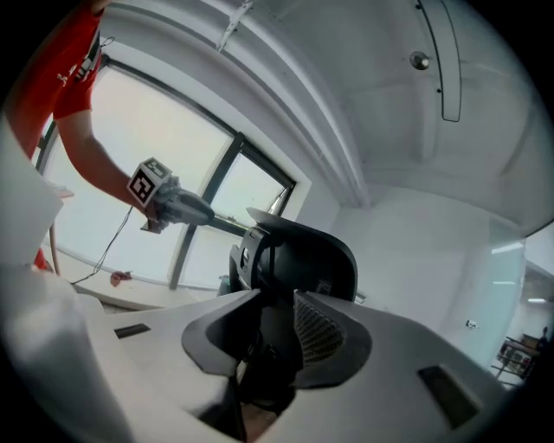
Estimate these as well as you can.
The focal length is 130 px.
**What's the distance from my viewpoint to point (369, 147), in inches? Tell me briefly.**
The camera is separated from point (369, 147) by 87.9 in.

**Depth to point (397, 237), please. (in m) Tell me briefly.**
The distance from the camera to point (397, 237) is 1.543 m.

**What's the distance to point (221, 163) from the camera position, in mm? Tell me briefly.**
The estimated depth of point (221, 163) from the camera is 1094 mm.

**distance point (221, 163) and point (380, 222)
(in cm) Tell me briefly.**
The distance from point (221, 163) to point (380, 222) is 236.3 cm.

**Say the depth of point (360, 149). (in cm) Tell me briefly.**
Point (360, 149) has a depth from the camera of 228.9 cm.

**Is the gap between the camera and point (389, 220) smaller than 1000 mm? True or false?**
False

